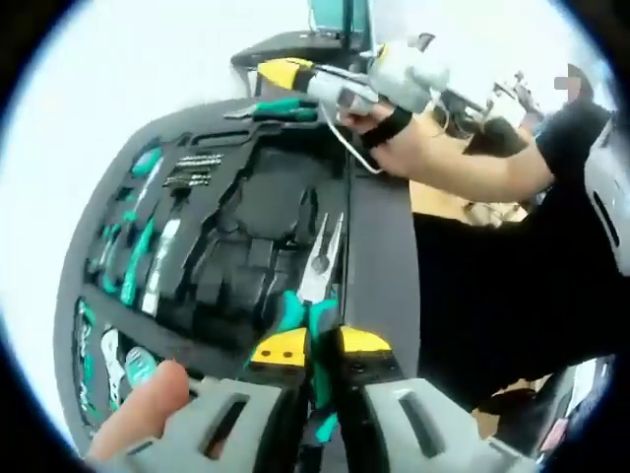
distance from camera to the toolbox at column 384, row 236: 218 millimetres
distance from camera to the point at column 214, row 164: 231 millimetres
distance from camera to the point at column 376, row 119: 194 millimetres
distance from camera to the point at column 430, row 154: 215 millimetres
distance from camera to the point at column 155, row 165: 238 millimetres
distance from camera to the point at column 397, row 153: 224 millimetres
